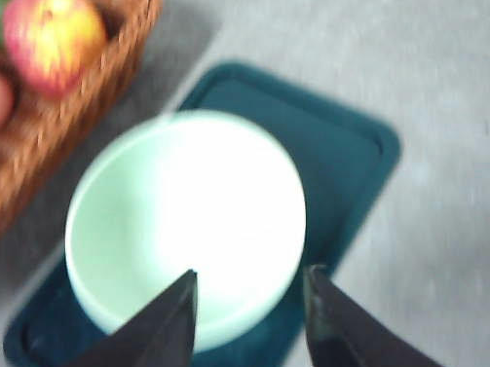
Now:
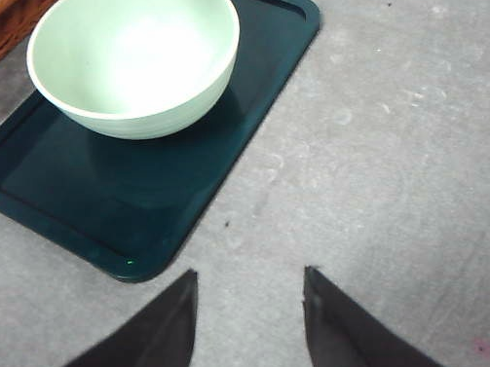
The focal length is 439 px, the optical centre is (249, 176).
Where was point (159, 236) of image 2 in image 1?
out of view
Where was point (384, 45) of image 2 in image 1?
[479, 190]
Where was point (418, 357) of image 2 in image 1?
on the gripper
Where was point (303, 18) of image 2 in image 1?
[379, 148]
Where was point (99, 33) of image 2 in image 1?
[147, 187]
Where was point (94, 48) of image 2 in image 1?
[140, 204]
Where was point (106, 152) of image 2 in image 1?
hidden
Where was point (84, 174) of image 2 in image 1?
hidden
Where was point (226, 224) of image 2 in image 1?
out of view
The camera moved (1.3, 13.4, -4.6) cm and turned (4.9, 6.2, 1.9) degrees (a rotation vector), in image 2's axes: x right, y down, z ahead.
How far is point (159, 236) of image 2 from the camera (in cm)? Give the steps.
Match in image 1: out of view, so can't triangulate
Depth by eye: about 27.2 cm
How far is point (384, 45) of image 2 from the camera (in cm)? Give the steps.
Match in image 1: (479, 190)
Lens distortion: small
Without the rotation = (479, 190) rotated by (-4.9, -6.2, -1.9) degrees = (423, 220)
Shift in y = 220 - 45 = 175 px
Pixels from centre = 220 - 176 = 44 px
Depth = (focal length * move down - pixels from centre * move ahead) / shift = (439 * 13.4 - 44 * (-4.6)) / 175 = (5882.6 - (-202.4)) / 175 = 6085 / 175 = 34.8 cm
